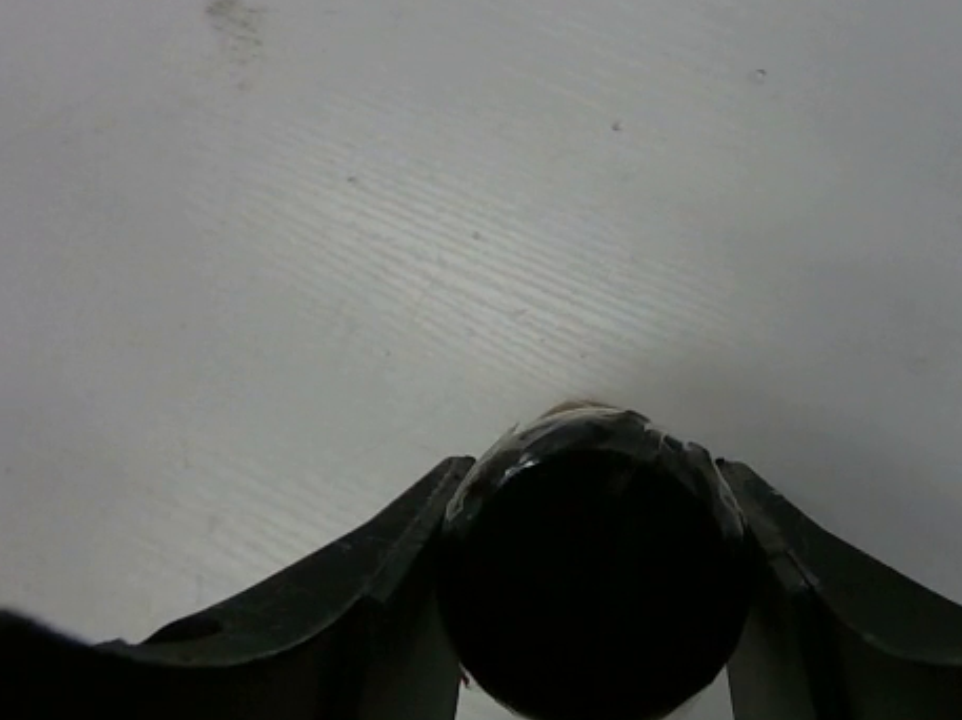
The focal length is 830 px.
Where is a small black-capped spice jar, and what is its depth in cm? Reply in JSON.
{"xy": [594, 575], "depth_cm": 10.2}
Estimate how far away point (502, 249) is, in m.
0.216
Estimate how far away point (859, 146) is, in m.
0.214
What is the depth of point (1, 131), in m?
0.221
